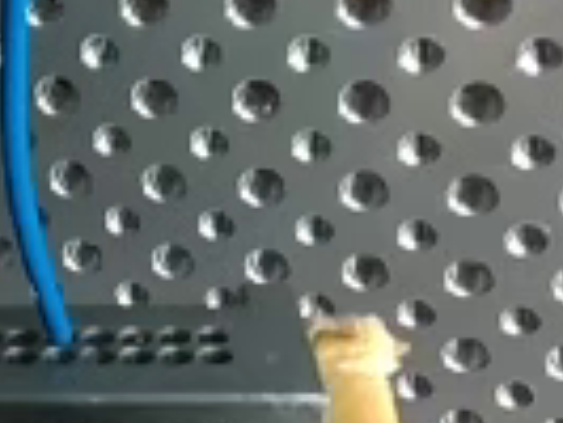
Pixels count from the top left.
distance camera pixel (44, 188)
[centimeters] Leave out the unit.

26.3

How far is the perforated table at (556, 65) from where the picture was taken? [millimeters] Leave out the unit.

234

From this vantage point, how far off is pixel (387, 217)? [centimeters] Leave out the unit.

25.7

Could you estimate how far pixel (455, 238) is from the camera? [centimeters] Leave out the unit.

25.8

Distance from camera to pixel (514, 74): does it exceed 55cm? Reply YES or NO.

NO

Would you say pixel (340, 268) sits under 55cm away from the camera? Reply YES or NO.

YES

